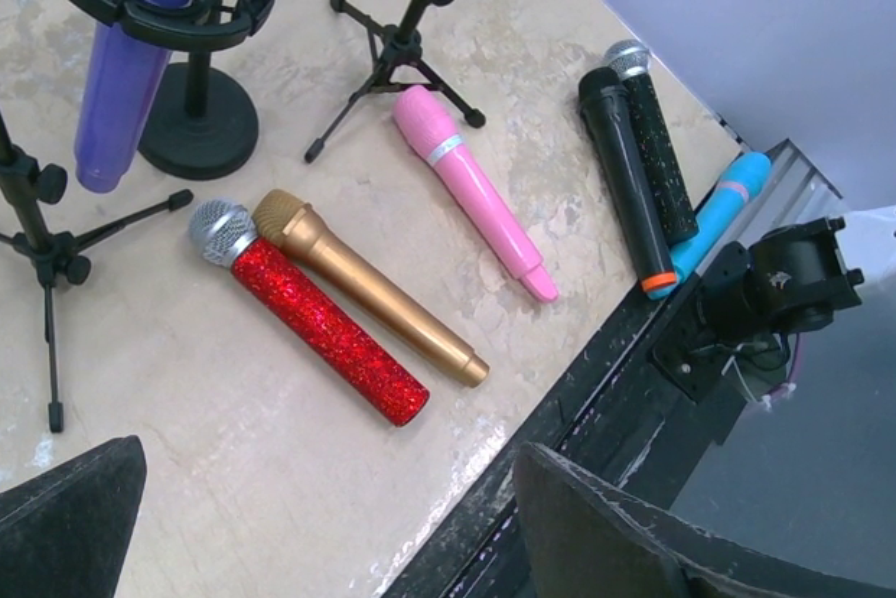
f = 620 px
The fingertips lie closer to one of the gold microphone at pixel [293, 227] and the plain purple microphone at pixel [127, 64]: the plain purple microphone.
